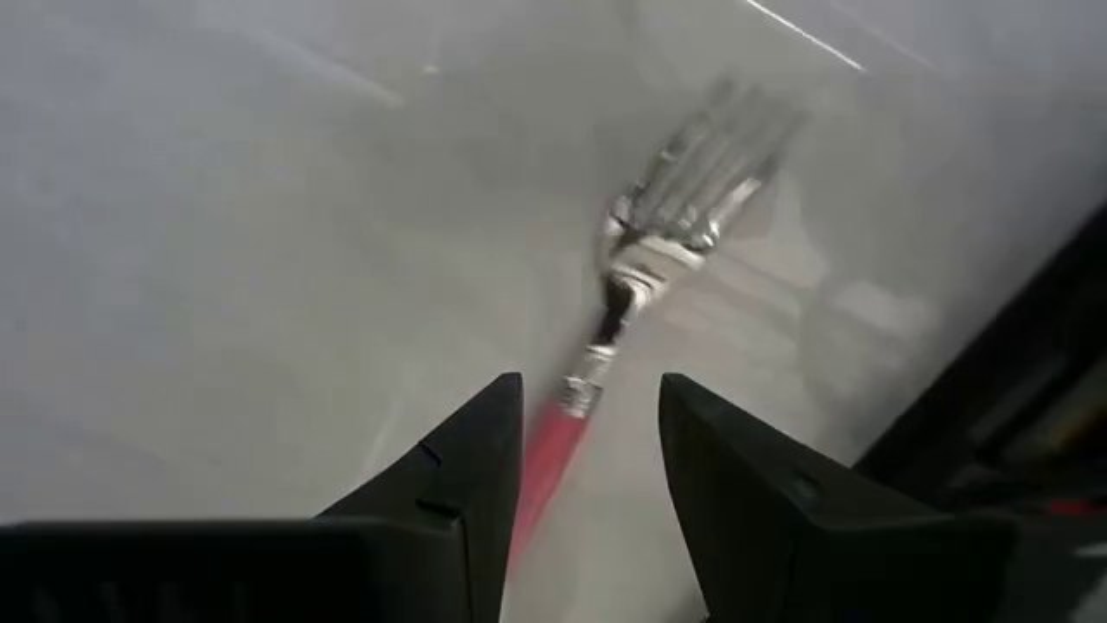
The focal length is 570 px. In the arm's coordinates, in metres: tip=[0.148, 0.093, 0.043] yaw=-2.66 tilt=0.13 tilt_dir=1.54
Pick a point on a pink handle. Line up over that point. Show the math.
Pink handle: pixel (554, 440)
Going straight down, the gripper lands at: (598, 278)
Gap right in the image ≈ -0.012 m
Gap up in the image ≈ -0.053 m
Image right, in the arm's axes = (cos(yaw), sin(yaw)) = (cos(-2.66), sin(-2.66)) = (-0.886, -0.463)
Image up, in the arm's axes = (-sin(yaw), cos(yaw)) = (0.463, -0.886)
Move = gap right * image right + gap up * image up = -0.012 * (-0.886, -0.463) + (-0.053) * (0.463, -0.886) = (-0.014, 0.053) m
New position = tip + move = (0.148, 0.093) + (-0.014, 0.053) = (0.134, 0.146) m
Length of the move = sqrt((-0.014)^2 + 0.053^2) = 0.055 m
Lined up before the move (within 0.02 m)? 0.055 >= 0.02, so no
